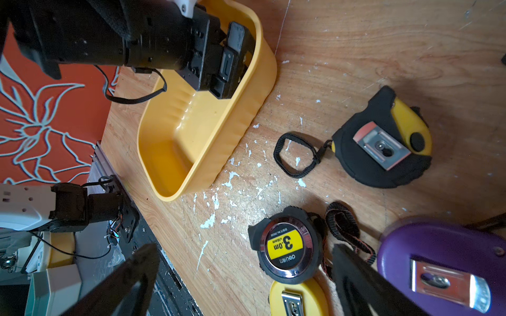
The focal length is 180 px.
[request] From the hand camera, give the black-and-yellow tape measure located at (383, 142)'s vertical offset from the gripper centerline. (Unit: cm)
[reply] up by 3.6 cm
[request] How far left or right of the fingertips is the black-and-yellow tape measure located at (383, 142) (cm)?
[reply] right by 10.1 cm
[request] Compute the depth of the black-and-yellow tape measure located at (383, 142) in camera coordinates. (Unit: cm)
[reply] 13.3 cm
